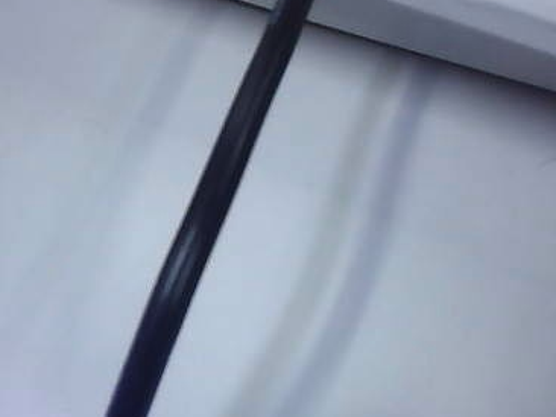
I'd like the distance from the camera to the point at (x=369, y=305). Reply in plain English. Depth: 0.161 meters.
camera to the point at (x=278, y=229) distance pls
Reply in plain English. The camera is 0.167 meters from the point at (x=278, y=229).
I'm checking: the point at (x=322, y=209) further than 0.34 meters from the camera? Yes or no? no
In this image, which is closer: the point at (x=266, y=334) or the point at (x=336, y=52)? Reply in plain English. Should be the point at (x=266, y=334).
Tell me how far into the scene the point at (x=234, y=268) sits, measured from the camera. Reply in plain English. Its depth is about 0.163 meters.
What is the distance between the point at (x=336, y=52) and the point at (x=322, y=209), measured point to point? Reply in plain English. Best guess: 0.047 meters.
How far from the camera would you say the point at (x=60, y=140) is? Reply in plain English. Roughly 0.184 meters.
